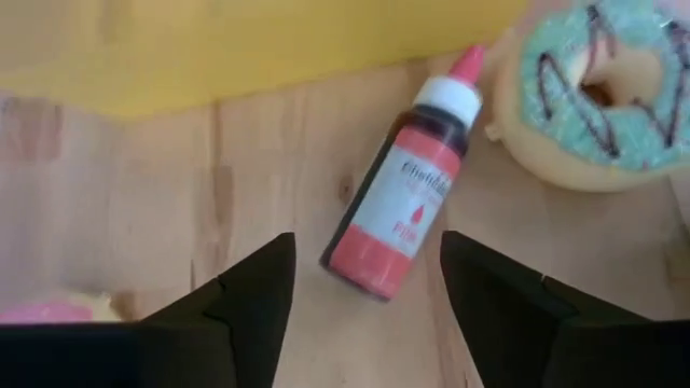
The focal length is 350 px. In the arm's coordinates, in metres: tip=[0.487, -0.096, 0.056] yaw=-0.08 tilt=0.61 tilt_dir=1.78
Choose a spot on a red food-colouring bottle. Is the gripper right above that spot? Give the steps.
Red food-colouring bottle: at (404, 210)
Spot straight below the gripper: (383, 253)
Offset right in the image ≈ 0.008 m
Offset up in the image ≈ 0.016 m
Image right, in the arm's axes = (cos(yaw), sin(yaw)) = (cos(-0.08), sin(-0.08)) = (0.997, -0.080)
Image up, in the arm's axes = (-sin(yaw), cos(yaw)) = (0.080, 0.997)
Move = offset right · image right + offset up · image up = 0.008 · (0.997, -0.080) + 0.016 · (0.080, 0.997) = (0.009, 0.015) m
Target = tip + move = (0.487, -0.096) + (0.009, 0.015) = (0.496, -0.081) m
Distance to move = √(0.009² + 0.015²) = 0.017 m
Lined up (within 0.02 m)? 0.017 < 0.02, so yes
